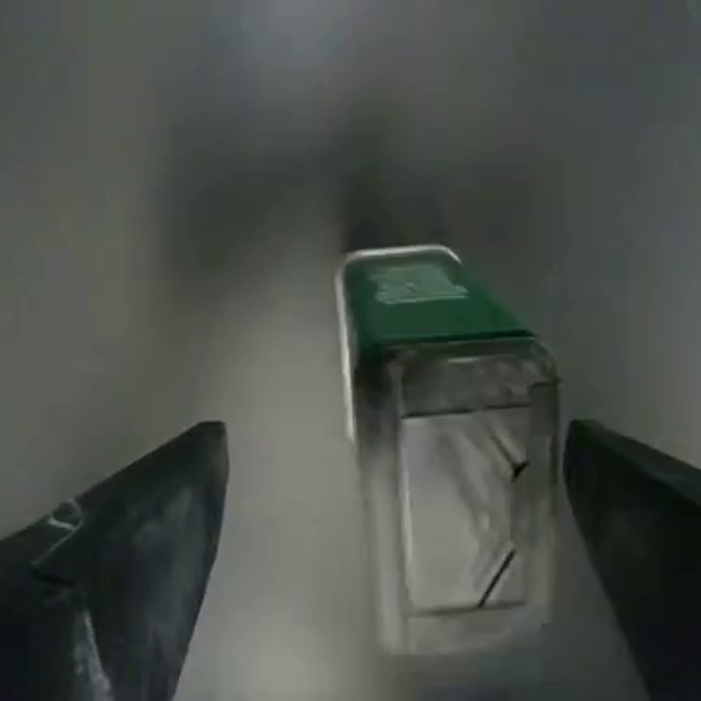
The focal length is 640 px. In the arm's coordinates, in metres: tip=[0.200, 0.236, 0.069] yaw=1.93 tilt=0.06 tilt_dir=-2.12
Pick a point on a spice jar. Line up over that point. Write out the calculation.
Spice jar: pixel (442, 439)
Where the gripper would land: (411, 453)
Error right in the image ≈ 0.005 m
Error up in the image ≈ 0.005 m
Image right, in the arm's axes = (cos(yaw), sin(yaw)) = (cos(1.93), sin(1.93)) = (-0.352, 0.936)
Image up, in the arm's axes = (-sin(yaw), cos(yaw)) = (-0.936, -0.352)
Move = error right · image right + error up · image up = 0.005 · (-0.352, 0.936) + 0.005 · (-0.936, -0.352) = (-0.006, 0.003) m
Target = tip + move = (0.200, 0.236) + (-0.006, 0.003) = (0.194, 0.239) m
Length of the move = √((-0.006)² + 0.003²) = 0.007 m
Lined up before moving (within 0.02 m)? 0.007 < 0.02, so yes
